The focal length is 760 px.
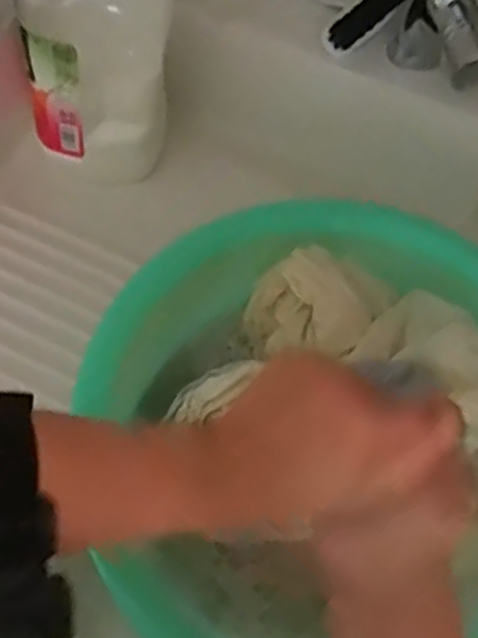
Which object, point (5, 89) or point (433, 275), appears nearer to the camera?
point (433, 275)

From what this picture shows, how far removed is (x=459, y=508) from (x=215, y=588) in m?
0.202

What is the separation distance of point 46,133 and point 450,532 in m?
0.451

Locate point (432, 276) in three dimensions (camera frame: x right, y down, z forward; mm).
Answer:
(142, -31, 573)

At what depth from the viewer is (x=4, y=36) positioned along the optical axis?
62.7 centimetres

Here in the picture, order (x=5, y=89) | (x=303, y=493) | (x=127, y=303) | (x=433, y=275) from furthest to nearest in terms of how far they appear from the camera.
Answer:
(x=5, y=89) > (x=433, y=275) > (x=127, y=303) > (x=303, y=493)

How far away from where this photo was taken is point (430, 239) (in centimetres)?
56.3

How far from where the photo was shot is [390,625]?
347mm

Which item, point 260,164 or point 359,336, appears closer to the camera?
point 359,336

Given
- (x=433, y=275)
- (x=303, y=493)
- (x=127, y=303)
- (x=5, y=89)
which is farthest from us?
(x=5, y=89)

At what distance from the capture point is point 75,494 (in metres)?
0.348

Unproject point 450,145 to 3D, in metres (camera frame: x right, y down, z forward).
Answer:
(0.179, -0.147, 0.662)

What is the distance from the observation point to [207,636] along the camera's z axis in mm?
492

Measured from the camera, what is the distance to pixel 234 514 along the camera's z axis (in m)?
0.366

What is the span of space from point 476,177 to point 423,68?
0.338 feet

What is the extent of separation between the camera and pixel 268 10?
0.657m

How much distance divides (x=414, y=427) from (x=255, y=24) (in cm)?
42.7

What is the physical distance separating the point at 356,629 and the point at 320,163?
16.60 inches

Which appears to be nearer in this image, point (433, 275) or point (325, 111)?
point (433, 275)

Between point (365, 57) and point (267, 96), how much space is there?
0.285 feet

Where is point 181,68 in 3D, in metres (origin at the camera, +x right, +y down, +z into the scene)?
(-0.053, -0.226, 0.689)

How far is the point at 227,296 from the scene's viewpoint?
573 millimetres

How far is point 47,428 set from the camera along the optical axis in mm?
363
